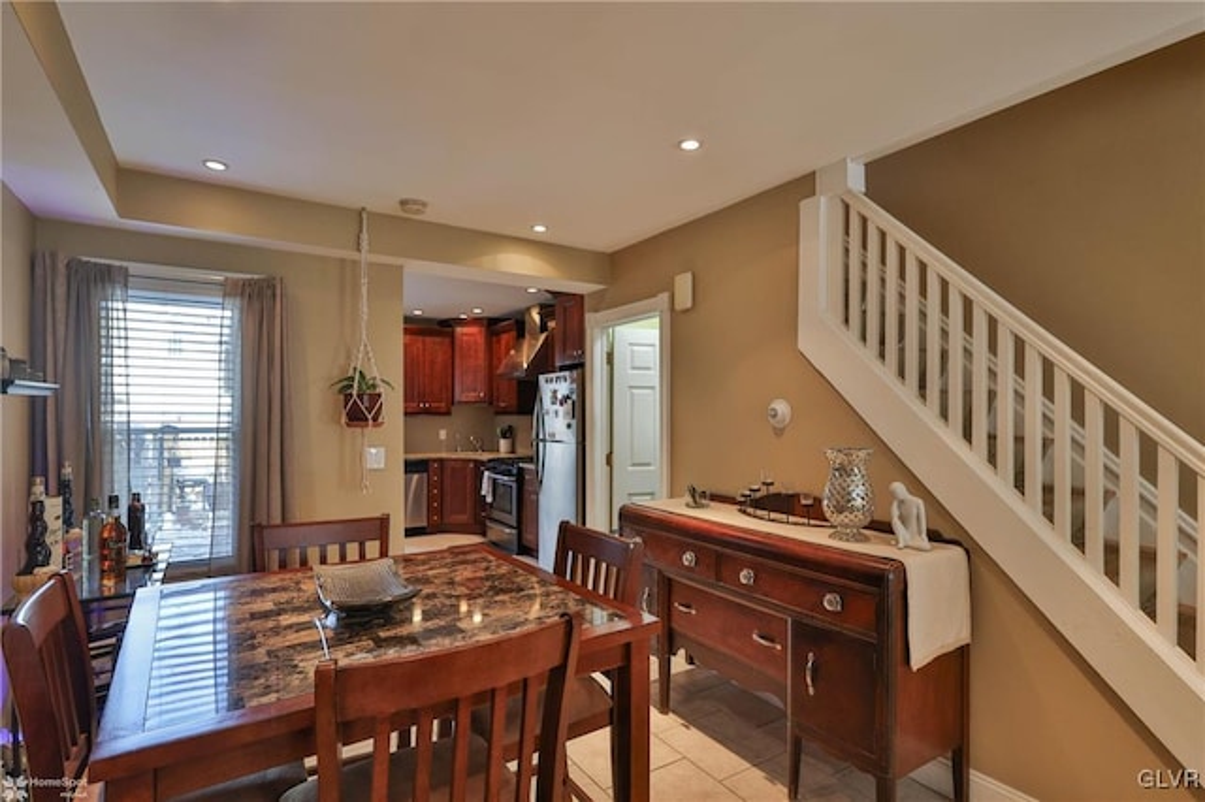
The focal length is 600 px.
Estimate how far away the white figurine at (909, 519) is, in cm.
218.0
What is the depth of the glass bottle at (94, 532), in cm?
250.0
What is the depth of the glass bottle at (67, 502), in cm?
247.1
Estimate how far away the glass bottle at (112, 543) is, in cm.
246.3
